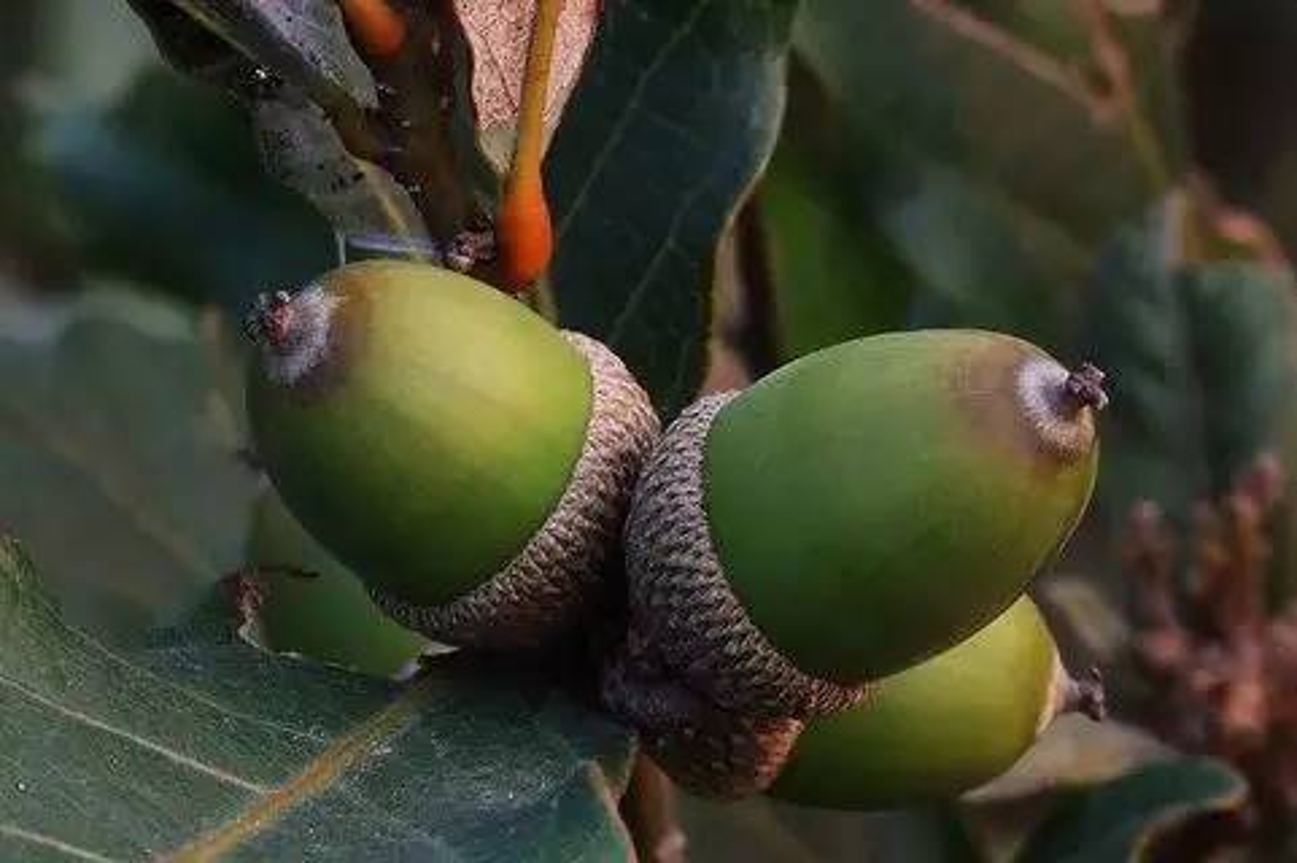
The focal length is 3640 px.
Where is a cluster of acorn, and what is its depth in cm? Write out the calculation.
Location: (710, 521)
Endpoints: (249, 408), (1034, 610)
Apparent span = √((1034 - 249)² + (610 - 408)²) = 811 px
Real span ≈ 3.8 cm
Distance from the camera = focal length × real span / apparent span = 3640 × 3.8 / 811 = 17.1 cm
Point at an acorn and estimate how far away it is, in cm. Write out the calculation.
Location: (850, 513)
Endpoints: (618, 670), (1098, 384)
Apparent span = √((1098 - 618)² + (670 - 384)²) = 559 px
Real span ≈ 2.6 cm
Distance from the camera = focal length × real span / apparent span = 3640 × 2.6 / 559 = 16.9 cm
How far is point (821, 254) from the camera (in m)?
0.259
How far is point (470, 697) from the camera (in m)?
0.183
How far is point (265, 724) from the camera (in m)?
0.178
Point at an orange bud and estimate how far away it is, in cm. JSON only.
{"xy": [524, 235], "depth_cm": 17.9}
